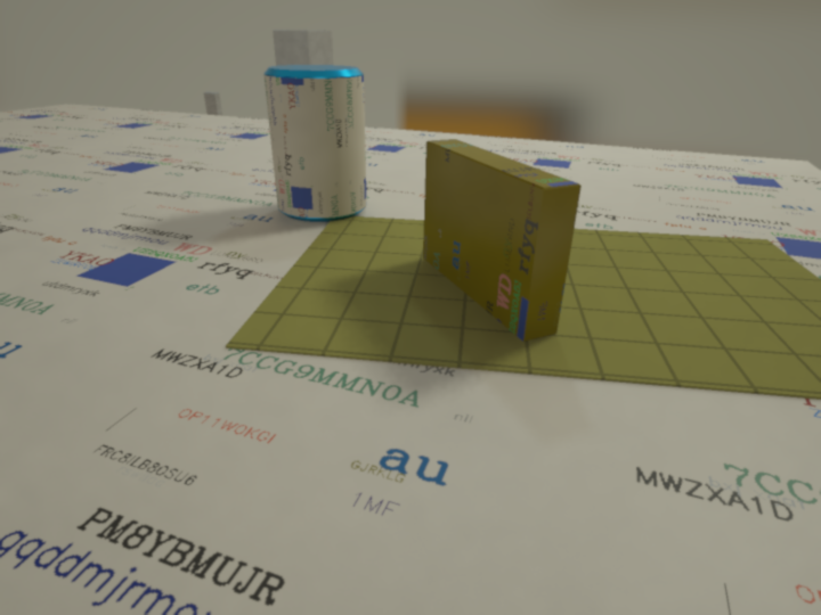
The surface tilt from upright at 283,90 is 0 deg.
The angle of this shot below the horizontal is 28 deg.
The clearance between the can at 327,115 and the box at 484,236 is 10 centimetres.
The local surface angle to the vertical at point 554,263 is 0 deg.
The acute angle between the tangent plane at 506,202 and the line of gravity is 0 deg.
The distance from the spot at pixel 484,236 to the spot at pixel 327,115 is 17 centimetres.
